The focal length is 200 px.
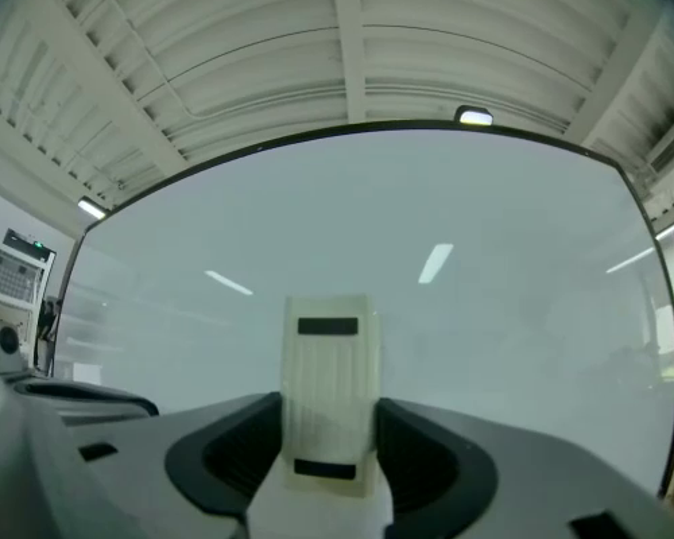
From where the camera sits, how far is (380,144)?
8.35 inches

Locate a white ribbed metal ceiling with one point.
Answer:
(347, 28)

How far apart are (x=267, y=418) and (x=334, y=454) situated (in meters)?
0.042

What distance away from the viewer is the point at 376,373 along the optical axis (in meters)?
0.096

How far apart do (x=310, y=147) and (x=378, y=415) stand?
10.58 inches

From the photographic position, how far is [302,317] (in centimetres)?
10.6

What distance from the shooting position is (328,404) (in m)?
0.092

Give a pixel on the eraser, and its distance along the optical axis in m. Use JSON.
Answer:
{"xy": [329, 379], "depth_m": 0.096}

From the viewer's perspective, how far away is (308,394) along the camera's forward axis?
94 millimetres

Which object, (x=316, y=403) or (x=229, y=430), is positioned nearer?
(x=229, y=430)

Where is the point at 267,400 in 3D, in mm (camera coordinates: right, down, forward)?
(-36, 67, 88)

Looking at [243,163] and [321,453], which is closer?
[321,453]

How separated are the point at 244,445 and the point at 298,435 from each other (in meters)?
0.036

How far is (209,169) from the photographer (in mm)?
255

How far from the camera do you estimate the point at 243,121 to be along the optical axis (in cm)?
126.5

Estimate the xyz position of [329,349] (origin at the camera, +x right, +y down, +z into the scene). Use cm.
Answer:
(-0.4, 4.1, 10.0)

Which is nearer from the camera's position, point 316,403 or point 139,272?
point 316,403

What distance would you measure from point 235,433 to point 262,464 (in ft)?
0.100

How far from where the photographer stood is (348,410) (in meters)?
0.090
